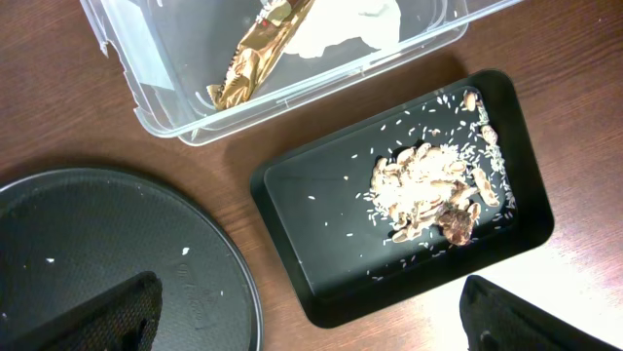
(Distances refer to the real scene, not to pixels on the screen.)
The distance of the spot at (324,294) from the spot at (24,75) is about 0.399 metres.
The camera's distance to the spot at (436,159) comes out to 0.338 metres.
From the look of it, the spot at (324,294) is 0.360 metres from the camera.
